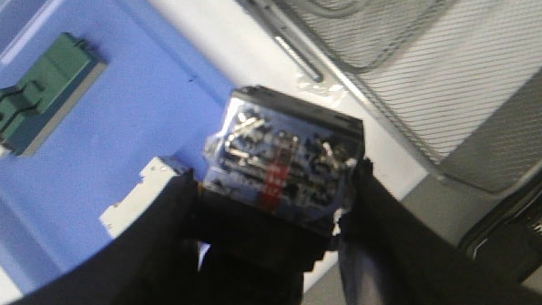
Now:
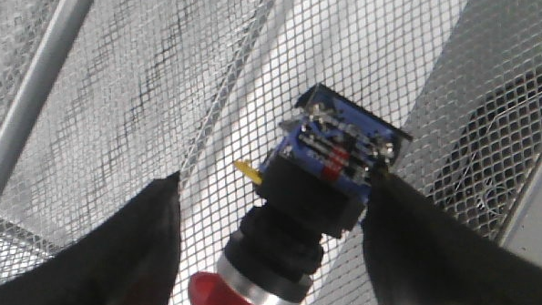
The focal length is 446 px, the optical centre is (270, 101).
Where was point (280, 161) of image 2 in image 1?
moved
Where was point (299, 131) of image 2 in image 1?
moved
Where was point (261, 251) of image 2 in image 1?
moved
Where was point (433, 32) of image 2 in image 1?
out of view
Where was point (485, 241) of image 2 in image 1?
on the gripper
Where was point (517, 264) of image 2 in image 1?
on the gripper
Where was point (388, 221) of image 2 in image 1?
on the gripper
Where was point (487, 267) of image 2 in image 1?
on the gripper
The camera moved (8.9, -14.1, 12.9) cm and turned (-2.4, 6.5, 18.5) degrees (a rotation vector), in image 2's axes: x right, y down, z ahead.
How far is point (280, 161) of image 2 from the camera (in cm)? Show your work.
Same point in image 1: it moved, so can't triangulate
Estimated depth ≈ 13.4 cm
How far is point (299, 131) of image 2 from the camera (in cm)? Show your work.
Same point in image 1: it moved, so can't triangulate
Estimated depth ≈ 13.3 cm
